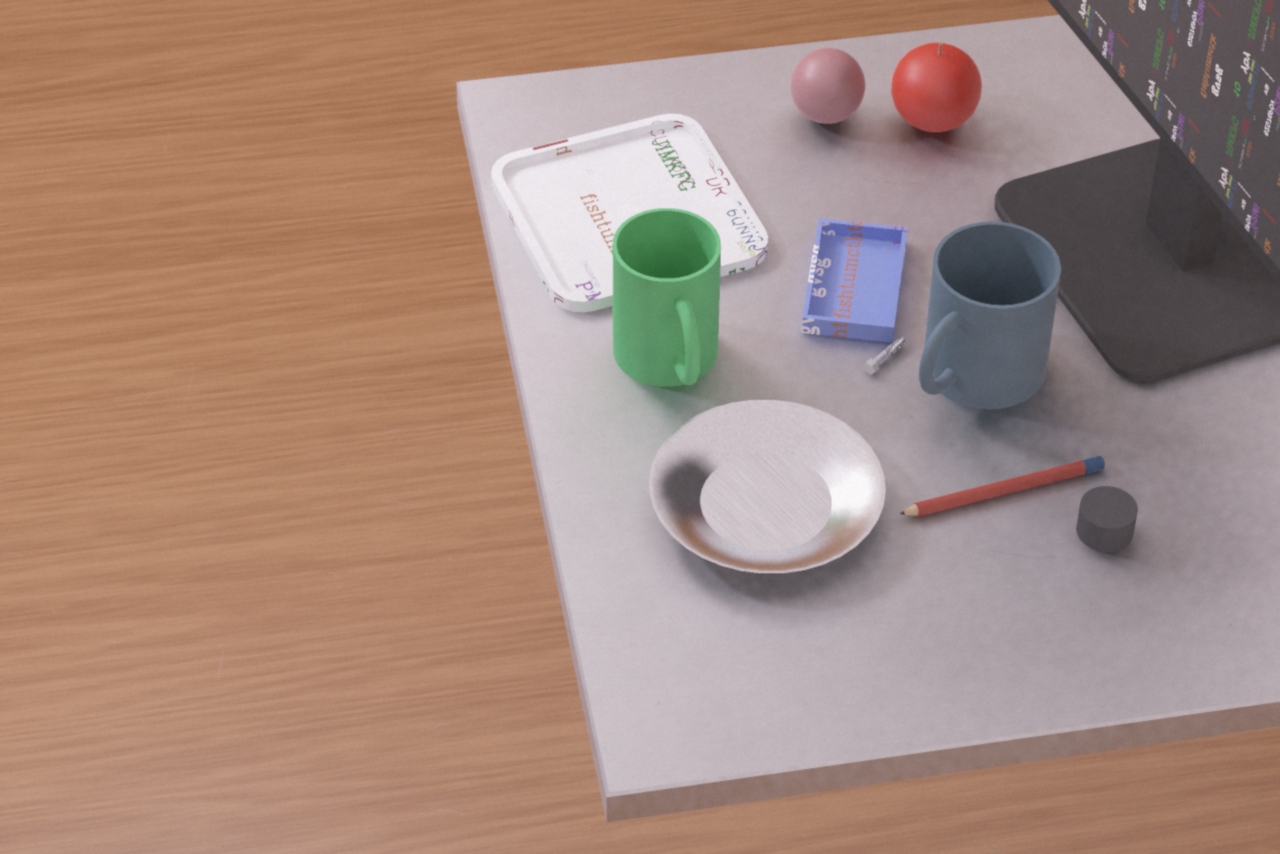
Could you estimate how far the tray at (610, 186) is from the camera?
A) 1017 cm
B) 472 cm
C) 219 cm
C)
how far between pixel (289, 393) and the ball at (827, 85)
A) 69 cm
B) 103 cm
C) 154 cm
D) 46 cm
B)
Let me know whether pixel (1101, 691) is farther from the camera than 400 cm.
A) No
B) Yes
A)
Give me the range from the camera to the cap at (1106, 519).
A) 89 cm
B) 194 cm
B)
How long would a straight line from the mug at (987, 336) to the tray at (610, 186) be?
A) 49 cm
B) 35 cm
B)
